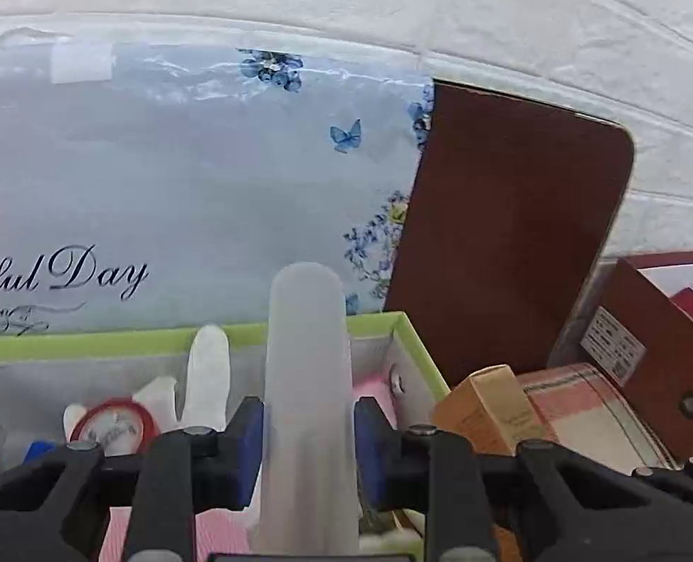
the spot at pixel (250, 335) depth from viewpoint = 0.316 m
the spot at pixel (401, 413) depth from viewpoint = 0.349 m
the spot at pixel (156, 227) depth from viewpoint = 0.265 m
the spot at pixel (156, 211) depth from viewpoint = 0.260 m
